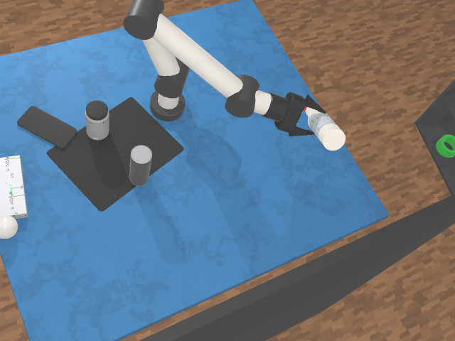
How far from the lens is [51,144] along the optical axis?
4.725 feet

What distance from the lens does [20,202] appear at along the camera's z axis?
1.323 metres

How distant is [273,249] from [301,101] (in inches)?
15.65

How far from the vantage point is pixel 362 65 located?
2816mm

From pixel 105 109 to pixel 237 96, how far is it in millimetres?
346

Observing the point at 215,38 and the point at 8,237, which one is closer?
the point at 8,237

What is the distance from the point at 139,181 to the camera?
140.5cm

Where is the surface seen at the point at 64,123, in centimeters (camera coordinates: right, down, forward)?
(-44.8, -12.8, 146.6)

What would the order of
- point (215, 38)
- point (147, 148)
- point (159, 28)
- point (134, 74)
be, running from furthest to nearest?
point (215, 38)
point (134, 74)
point (147, 148)
point (159, 28)

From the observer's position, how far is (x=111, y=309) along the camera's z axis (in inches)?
50.06

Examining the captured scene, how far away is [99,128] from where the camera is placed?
141.8cm

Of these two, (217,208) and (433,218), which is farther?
(217,208)

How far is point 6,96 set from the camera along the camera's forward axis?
1.481m

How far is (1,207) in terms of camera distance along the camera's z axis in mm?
1308

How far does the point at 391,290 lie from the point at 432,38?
5.070ft

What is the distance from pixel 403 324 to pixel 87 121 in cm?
154.2

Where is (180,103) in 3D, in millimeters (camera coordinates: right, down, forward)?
(-134, -194, 1541)
